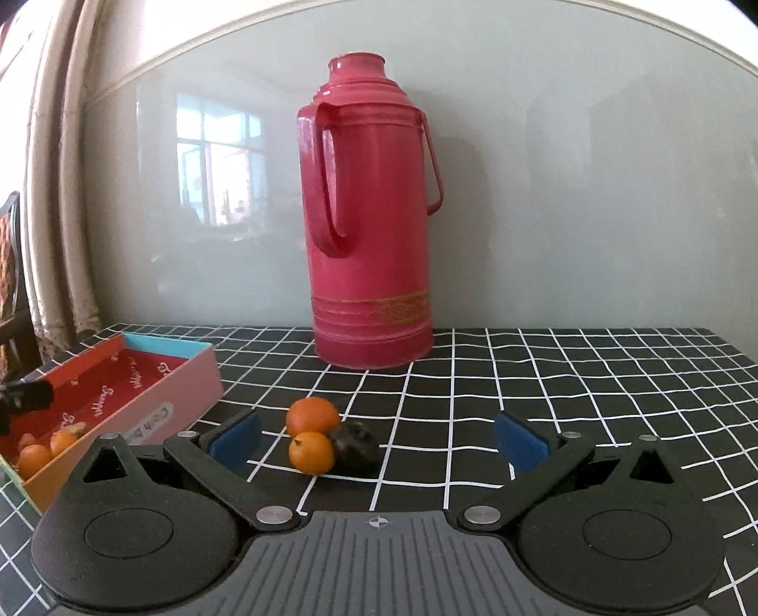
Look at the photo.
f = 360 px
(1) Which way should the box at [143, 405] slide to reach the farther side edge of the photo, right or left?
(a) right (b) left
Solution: (a) right
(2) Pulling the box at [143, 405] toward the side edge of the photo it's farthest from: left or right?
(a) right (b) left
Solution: (a) right
